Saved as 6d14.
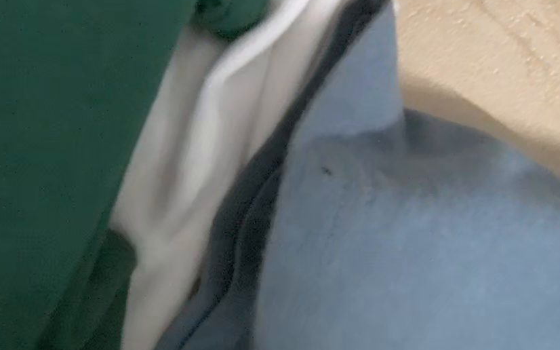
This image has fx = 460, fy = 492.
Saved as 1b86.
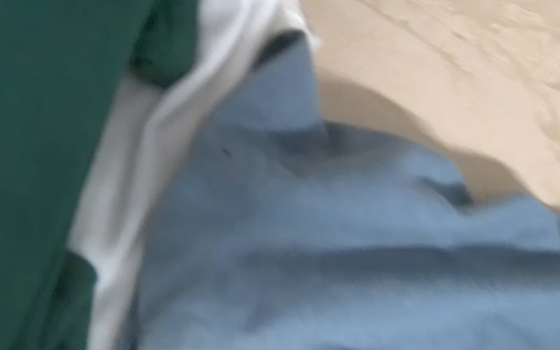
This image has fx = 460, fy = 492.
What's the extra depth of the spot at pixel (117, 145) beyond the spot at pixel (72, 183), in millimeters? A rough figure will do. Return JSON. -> {"value_mm": 26}
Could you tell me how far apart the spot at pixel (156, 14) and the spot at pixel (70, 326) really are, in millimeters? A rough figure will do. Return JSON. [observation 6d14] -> {"value_mm": 59}
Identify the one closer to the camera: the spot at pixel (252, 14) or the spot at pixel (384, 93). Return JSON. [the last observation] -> {"value": "spot at pixel (252, 14)"}
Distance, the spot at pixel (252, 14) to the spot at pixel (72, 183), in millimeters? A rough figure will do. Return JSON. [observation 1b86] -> {"value_mm": 69}
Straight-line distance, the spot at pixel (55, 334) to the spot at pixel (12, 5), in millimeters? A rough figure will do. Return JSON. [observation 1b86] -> {"value_mm": 75}
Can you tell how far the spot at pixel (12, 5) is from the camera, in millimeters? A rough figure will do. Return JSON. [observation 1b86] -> {"value_mm": 102}
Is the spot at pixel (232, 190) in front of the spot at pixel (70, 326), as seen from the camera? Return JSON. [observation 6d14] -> {"value": false}
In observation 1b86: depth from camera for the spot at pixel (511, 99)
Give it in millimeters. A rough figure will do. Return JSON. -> {"value_mm": 208}
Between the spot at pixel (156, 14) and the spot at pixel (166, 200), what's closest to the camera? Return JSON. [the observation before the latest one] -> {"value": "spot at pixel (156, 14)"}
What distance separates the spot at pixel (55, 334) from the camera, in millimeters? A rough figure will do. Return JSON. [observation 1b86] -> {"value_mm": 111}
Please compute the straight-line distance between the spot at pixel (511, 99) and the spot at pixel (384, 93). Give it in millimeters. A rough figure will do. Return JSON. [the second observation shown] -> {"value_mm": 64}
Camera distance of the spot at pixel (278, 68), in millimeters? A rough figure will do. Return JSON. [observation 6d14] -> {"value_mm": 116}
